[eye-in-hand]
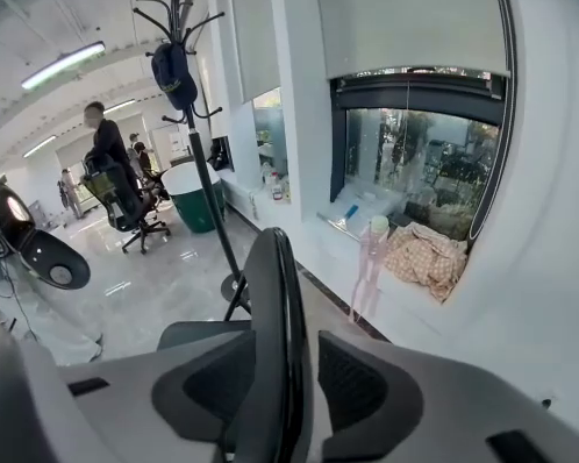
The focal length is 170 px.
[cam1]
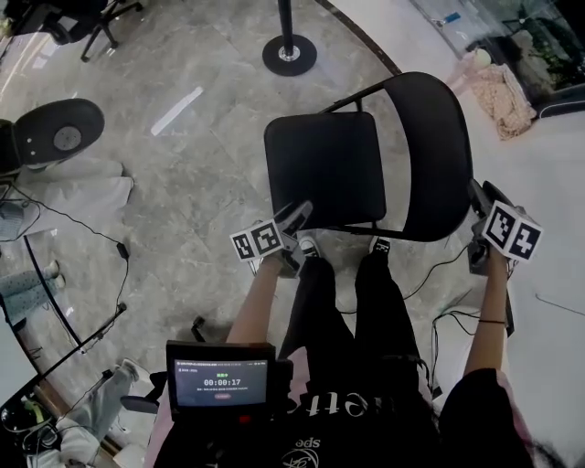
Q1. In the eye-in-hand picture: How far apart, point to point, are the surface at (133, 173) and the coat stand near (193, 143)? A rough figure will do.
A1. about 1.5 meters

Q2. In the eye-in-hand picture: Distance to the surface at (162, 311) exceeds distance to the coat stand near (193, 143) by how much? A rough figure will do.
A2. about 0.3 meters

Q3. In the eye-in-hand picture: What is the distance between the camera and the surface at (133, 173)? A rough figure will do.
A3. about 1.5 meters

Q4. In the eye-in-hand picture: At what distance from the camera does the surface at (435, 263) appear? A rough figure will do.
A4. about 0.5 meters

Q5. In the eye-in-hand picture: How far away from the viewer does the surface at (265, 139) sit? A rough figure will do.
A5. about 1.8 meters

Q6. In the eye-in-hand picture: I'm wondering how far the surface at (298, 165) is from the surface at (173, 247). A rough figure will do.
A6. about 1.6 meters

